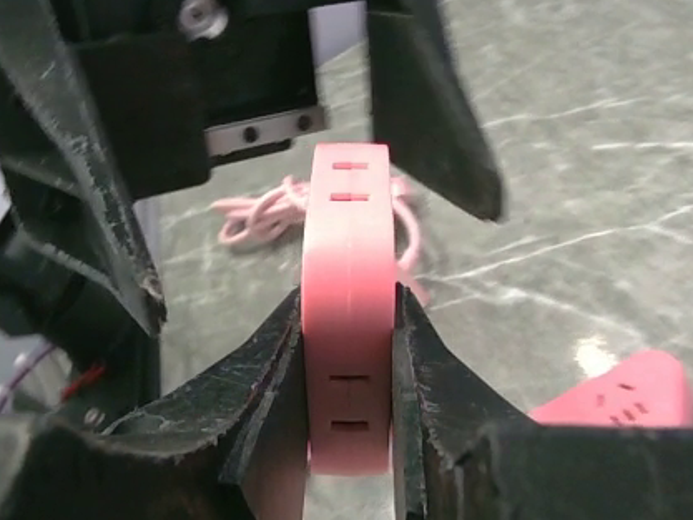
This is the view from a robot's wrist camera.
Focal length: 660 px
Report the depth value at the spot at (x=599, y=324).
A: 701 millimetres B: 370 millimetres
B
I'd like the distance from the camera to the spot at (x=432, y=72).
A: 585 millimetres B: 182 millimetres C: 327 millimetres
B
Estimate the true distance between the spot at (x=599, y=324) and the spot at (x=572, y=313).
A: 18 millimetres B: 31 millimetres
A
Depth ordering question: the spot at (x=175, y=343) in front of the spot at (x=466, y=185) relative to the camera?
A: No B: Yes
A
The spot at (x=572, y=313) vs the spot at (x=474, y=208), which is nearer the lens?
A: the spot at (x=474, y=208) B: the spot at (x=572, y=313)
A
What's the depth to the spot at (x=50, y=22)?
A: 155 millimetres B: 76 millimetres C: 37 millimetres D: 316 millimetres
A
Quick check: how far is the spot at (x=50, y=22) from the spot at (x=432, y=72)?
A: 177 millimetres B: 55 millimetres C: 31 millimetres D: 99 millimetres
D
Length of the straight line joining the spot at (x=466, y=185) and the spot at (x=474, y=208)?
7 millimetres
